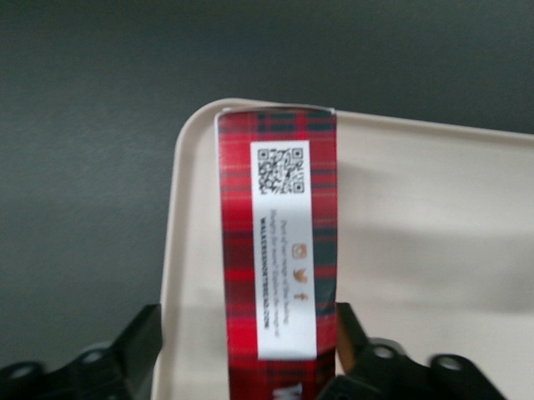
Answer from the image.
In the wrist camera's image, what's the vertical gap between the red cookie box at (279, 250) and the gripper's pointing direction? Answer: You need 4.2 cm up.
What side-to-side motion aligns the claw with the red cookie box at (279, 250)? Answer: Estimate: 1.5 cm right.
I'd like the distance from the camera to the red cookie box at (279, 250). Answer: Somewhere near 11.9 cm.
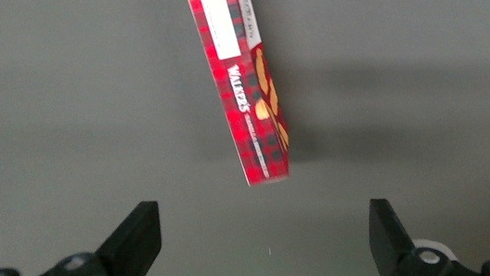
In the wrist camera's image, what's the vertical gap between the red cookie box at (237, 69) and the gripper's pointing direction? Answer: You need 4.1 cm up.
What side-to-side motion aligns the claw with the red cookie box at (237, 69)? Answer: Estimate: 3.2 cm left.
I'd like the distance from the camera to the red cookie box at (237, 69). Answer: Somewhere near 31.7 cm.
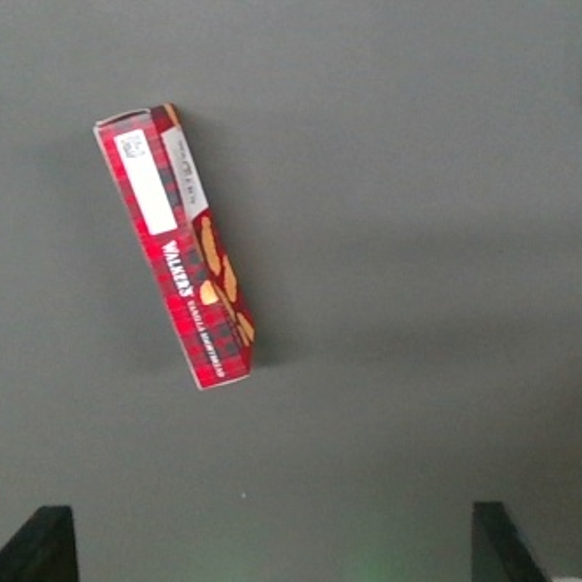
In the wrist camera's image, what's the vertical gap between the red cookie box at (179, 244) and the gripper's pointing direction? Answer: You need 2.9 cm up.
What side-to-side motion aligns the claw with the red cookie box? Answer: Estimate: 8.7 cm left.
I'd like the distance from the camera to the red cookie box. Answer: Somewhere near 49.4 cm.
